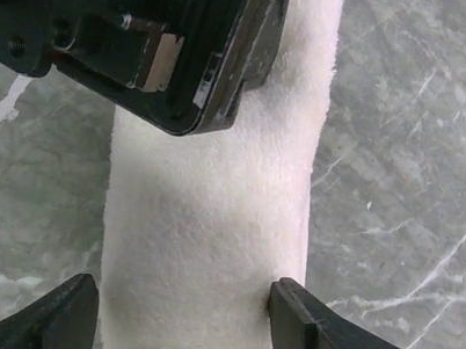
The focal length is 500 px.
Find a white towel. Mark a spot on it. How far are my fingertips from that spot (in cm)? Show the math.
Where the fingertips would meet: pixel (181, 290), depth ~ 14.9 cm
White towel: pixel (208, 194), depth ~ 15.1 cm
Ahead = object depth - fingertip depth = 15.1 - 14.9 = 0.2 cm
Right of the fingertips ~ 0.8 cm
Down from the fingertips ~ -2.9 cm
Distance = sqrt(ahead**2 + right**2 + down**2) = sqrt(0.2**2 + 0.8**2 + (-2.9)**2) = 3.0 cm
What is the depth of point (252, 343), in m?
0.16
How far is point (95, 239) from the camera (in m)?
0.19
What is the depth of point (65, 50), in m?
0.07
